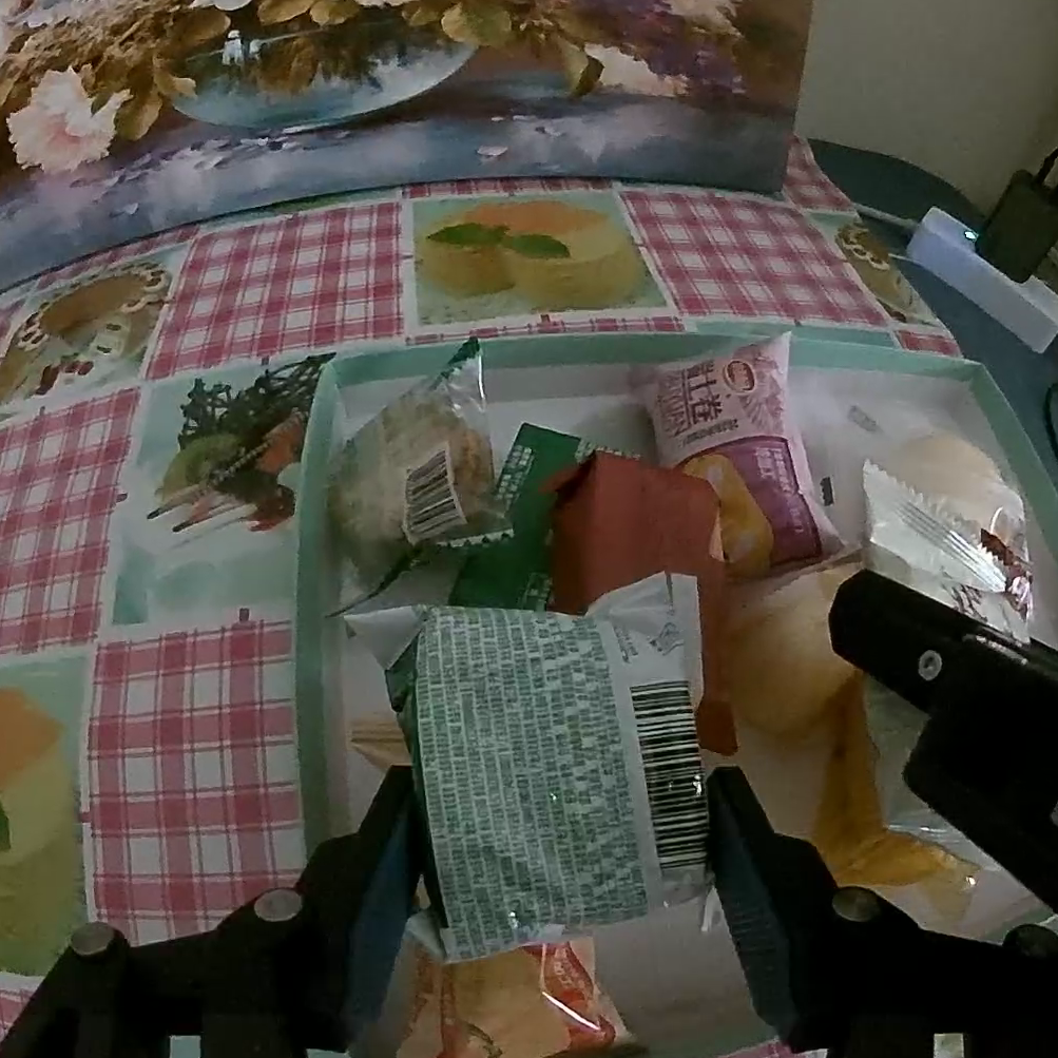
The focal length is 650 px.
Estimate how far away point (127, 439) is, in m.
0.22
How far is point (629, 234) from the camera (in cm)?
29.8
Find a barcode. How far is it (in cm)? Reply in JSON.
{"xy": [666, 728], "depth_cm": 10.9}
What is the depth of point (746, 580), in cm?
18.3
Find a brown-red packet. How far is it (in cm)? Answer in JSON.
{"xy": [624, 518], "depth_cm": 15.6}
